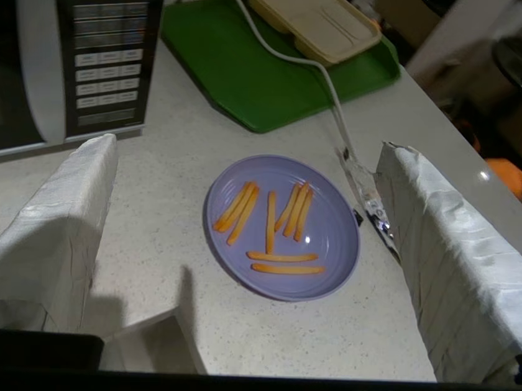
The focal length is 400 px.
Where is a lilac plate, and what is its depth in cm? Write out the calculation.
Pixel: (329, 240)
Opposite edges: (219, 175), (344, 281)
Apparent size = √((344 − 219)² + (281 − 175)²) = 164 px
Actual size ≈ 19.1 cm
Distance from the camera = focal length × actual size / apparent size = 400 × 19.1 / 164 = 46.6 cm
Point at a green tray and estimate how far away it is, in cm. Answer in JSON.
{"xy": [266, 89], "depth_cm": 59.2}
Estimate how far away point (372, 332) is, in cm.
45.6
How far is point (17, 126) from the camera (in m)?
0.418
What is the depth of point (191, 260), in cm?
44.1
